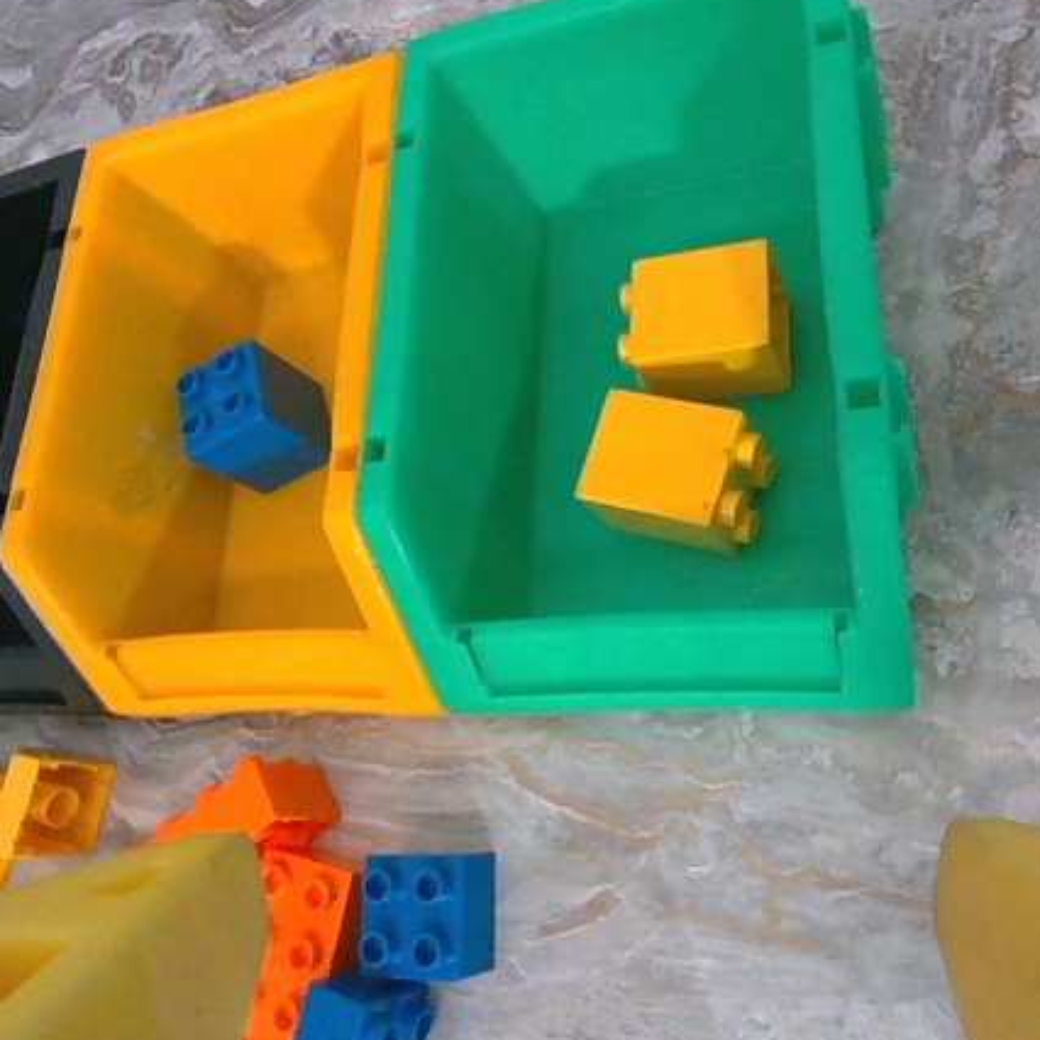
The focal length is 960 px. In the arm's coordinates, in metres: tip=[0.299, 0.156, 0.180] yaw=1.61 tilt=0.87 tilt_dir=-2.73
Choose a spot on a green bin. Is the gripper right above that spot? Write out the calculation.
Green bin: pixel (660, 660)
Going straight down, the gripper lands at: (865, 862)
Gap right in the picture: about -0.036 m
Gap up in the picture: about 0.046 m
Picture right, in the arm's axes = (cos(yaw), sin(yaw)) = (cos(1.61), sin(1.61)) = (-0.039, 0.999)
Picture up, in the arm's axes = (-sin(yaw), cos(yaw)) = (-0.999, -0.039)
Move = gap right * picture right + gap up * picture up = -0.036 * (-0.039, 0.999) + 0.046 * (-0.999, -0.039) = (-0.045, -0.038) m
Target = tip + move = (0.299, 0.156) + (-0.045, -0.038) = (0.254, 0.118) m
Length of the move = sqrt((-0.045)^2 + (-0.038)^2) = 0.059 m
Lined up (within 0.02 m)? 0.059 >= 0.02, so no
